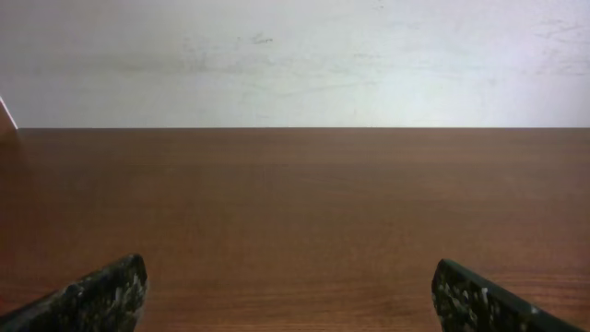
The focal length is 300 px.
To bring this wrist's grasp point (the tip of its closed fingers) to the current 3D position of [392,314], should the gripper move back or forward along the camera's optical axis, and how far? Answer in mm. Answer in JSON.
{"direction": "forward", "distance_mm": 173}

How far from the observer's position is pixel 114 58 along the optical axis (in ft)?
1.82

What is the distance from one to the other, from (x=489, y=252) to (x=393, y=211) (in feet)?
0.37

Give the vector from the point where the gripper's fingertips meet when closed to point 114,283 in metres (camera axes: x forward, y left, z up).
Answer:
(-0.018, 0.046, 0.003)

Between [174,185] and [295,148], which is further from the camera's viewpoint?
[295,148]

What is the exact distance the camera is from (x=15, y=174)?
18.39 inches

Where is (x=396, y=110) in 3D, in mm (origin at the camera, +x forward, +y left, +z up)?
(619, -210, 117)

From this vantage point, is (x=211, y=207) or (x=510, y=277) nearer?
(x=510, y=277)

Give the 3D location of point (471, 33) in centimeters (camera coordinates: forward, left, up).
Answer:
(54.7, -32.4, 24.5)

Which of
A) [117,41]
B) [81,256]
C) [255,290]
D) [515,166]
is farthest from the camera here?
[117,41]

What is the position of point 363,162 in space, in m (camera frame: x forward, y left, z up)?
(0.507, -0.115, 0.006)

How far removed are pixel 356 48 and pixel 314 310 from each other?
1.518 ft

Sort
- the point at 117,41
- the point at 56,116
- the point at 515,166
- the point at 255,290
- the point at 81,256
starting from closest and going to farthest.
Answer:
1. the point at 255,290
2. the point at 81,256
3. the point at 515,166
4. the point at 117,41
5. the point at 56,116

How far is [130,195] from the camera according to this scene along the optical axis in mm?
421

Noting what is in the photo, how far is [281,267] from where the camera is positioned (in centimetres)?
31.4

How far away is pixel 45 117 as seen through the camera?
60.8 cm

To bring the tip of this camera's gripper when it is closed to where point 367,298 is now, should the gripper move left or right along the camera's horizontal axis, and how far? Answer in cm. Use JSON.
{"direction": "right", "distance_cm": 6.9}

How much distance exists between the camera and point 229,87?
588 millimetres

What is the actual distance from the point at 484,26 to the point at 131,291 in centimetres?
66.8

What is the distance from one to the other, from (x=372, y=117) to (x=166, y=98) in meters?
0.42

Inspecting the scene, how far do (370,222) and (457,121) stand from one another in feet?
1.30

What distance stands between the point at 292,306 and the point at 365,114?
17.57 inches

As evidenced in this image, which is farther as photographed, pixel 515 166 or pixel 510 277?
pixel 515 166

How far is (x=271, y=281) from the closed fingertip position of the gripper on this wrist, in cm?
22.0

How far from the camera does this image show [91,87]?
0.58m

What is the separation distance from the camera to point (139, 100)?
1.955ft

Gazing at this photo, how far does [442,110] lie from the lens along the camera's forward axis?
0.62m
